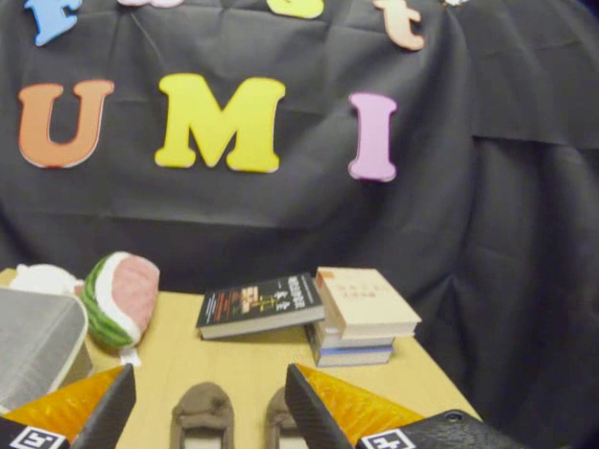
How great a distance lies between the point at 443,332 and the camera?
3.354 ft

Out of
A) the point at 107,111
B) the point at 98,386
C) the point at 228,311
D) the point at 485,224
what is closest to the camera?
the point at 98,386

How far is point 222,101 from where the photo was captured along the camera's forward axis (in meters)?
0.785

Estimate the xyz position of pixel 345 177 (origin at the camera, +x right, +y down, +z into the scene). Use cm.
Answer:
(13.9, -15.6, 90.4)

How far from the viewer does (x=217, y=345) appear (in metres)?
0.559

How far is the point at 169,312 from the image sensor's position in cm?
65.0

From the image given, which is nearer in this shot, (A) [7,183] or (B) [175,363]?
(B) [175,363]

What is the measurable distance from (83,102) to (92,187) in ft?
1.016

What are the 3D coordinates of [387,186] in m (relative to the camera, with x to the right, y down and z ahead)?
(0.283, -0.135, 0.951)

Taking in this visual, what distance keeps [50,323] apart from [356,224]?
0.845 metres

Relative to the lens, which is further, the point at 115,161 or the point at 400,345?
the point at 115,161

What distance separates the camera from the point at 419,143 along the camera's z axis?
94.8 centimetres

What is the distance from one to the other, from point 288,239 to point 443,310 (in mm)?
692

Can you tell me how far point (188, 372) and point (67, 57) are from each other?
1063 millimetres

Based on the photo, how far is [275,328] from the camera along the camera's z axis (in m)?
0.577

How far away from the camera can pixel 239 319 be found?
0.570 metres

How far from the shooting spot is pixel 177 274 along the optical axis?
85.8 centimetres

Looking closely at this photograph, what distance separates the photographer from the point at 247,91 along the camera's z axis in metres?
0.794

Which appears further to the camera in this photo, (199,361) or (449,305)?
(449,305)

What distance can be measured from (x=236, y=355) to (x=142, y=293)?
0.236 metres

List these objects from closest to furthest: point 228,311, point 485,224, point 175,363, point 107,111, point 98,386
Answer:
point 98,386 → point 175,363 → point 228,311 → point 107,111 → point 485,224

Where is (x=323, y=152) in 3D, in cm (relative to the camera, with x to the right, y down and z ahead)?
(7.8, -23.8, 87.8)

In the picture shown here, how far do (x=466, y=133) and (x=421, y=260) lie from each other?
53.1cm
